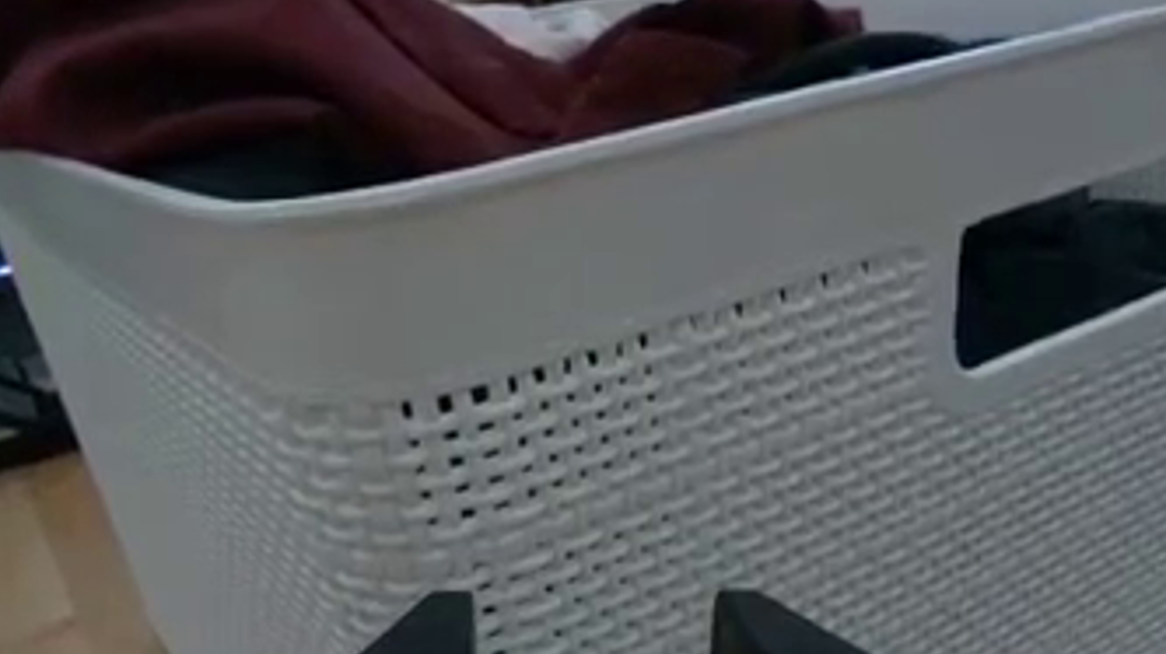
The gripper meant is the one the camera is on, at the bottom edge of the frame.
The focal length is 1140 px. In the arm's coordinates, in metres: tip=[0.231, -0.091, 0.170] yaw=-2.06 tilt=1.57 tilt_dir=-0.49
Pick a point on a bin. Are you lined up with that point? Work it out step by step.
Bin: at (558, 382)
Where the gripper would land if it went straight down: below the image
Error right in the image ≈ 0.002 m
Error up in the image ≈ 0.052 m
Image right, in the arm's axes = (cos(yaw), sin(yaw)) = (cos(-2.06), sin(-2.06)) = (-0.470, -0.883)
Image up, in the arm's axes = (-sin(yaw), cos(yaw)) = (0.883, -0.470)
Move = error right × image right + error up × image up = 0.002 × (-0.470, -0.883) + 0.052 × (0.883, -0.470) = (0.045, -0.026) m
Goal = tip + move = (0.231, -0.091) + (0.045, -0.026) = (0.276, -0.117) m
Distance to move = √(0.045² + (-0.026)²) = 0.052 m
Lined up (within 0.02 m)? 0.052 ≥ 0.02, so no
